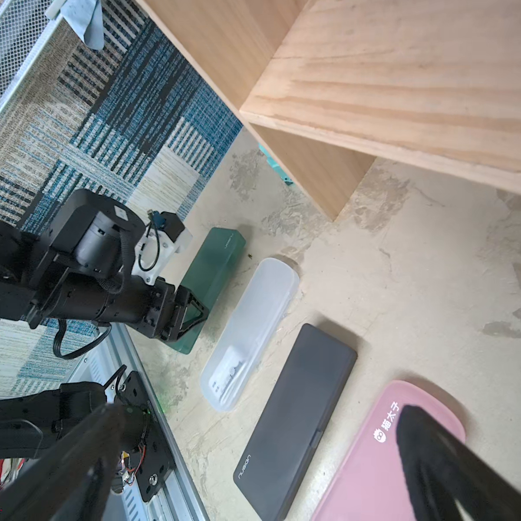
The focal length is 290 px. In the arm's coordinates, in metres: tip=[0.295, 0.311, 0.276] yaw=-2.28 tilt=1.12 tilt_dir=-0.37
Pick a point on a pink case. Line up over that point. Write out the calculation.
Pink case: pixel (366, 492)
Where the gripper would land: (417, 444)
Offset right in the image ≈ -0.052 m
Offset up in the image ≈ -0.036 m
Image right, in the arm's axes = (cos(yaw), sin(yaw)) = (cos(-2.28), sin(-2.28)) = (-0.651, -0.759)
Image up, in the arm's axes = (-sin(yaw), cos(yaw)) = (0.759, -0.651)
Move = offset right × image right + offset up × image up = -0.052 × (-0.651, -0.759) + (-0.036) × (0.759, -0.651) = (0.007, 0.063) m
Target = tip + move = (0.295, 0.311) + (0.007, 0.063) = (0.302, 0.374) m
Distance to move = √(0.007² + 0.063²) = 0.063 m
Lined up already (within 0.02 m)? 0.063 ≥ 0.02, so no
